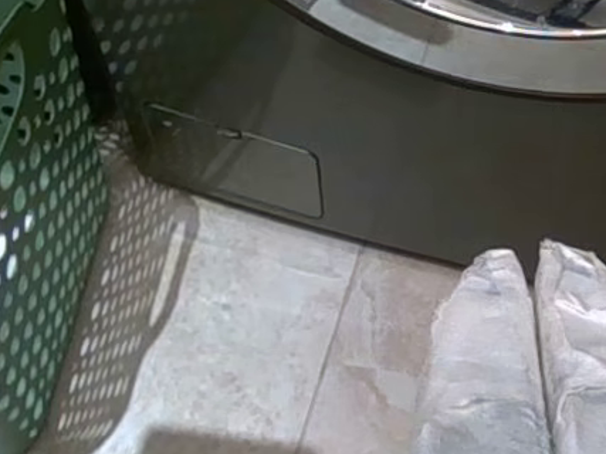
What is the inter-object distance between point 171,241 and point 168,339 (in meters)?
0.101

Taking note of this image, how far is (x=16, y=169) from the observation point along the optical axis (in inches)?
25.76

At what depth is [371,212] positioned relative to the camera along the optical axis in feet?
2.702

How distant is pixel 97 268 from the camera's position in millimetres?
895

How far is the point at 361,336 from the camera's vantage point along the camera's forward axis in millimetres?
844

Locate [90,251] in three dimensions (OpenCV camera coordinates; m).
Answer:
(-0.184, 0.024, 0.856)

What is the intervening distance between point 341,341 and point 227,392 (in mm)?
110

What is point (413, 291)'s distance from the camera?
0.863 meters

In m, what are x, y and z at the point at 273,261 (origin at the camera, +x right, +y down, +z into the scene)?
(-0.026, 0.034, 0.889)

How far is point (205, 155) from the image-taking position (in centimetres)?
84.8

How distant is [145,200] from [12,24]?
318mm

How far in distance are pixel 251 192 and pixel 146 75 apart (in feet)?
0.480

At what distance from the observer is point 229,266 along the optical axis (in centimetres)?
89.0

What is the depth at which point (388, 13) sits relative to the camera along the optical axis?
59.1 centimetres

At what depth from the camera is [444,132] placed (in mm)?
691

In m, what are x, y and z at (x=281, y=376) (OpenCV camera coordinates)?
(-0.018, 0.134, 0.830)

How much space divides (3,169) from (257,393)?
0.984ft

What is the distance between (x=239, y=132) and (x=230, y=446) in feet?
0.875
